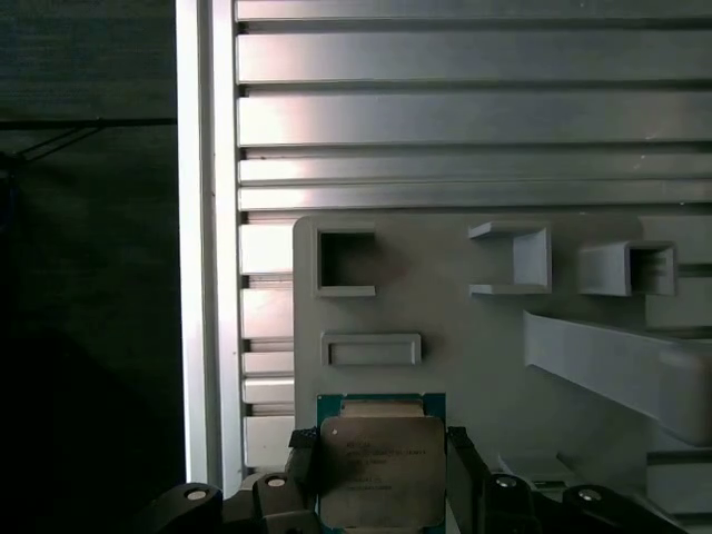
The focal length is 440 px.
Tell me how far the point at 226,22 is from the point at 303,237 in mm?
144

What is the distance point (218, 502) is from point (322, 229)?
0.149 m

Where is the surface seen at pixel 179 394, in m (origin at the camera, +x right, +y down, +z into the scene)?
(-0.435, 0.307, 1.098)

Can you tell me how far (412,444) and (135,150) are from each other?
117.6 cm

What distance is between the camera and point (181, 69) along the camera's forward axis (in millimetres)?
274

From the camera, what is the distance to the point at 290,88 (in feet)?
0.915

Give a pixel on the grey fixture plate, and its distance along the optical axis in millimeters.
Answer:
(445, 335), 269 millimeters

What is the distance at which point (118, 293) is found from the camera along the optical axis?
109.8 cm

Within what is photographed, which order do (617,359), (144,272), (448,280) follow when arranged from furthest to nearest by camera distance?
1. (144,272)
2. (448,280)
3. (617,359)

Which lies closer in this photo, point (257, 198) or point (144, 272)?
point (257, 198)

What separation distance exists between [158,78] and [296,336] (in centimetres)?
110.5

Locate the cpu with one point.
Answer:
(378, 468)

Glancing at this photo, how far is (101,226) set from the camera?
3.616 feet

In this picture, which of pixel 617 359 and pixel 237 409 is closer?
pixel 617 359

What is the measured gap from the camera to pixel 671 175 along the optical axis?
0.280 m

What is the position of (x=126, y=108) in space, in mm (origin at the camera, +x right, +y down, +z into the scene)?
(-580, -416, 1115)

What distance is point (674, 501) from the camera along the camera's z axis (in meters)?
0.278

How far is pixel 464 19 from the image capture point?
0.278 metres

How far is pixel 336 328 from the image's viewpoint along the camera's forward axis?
0.877 feet
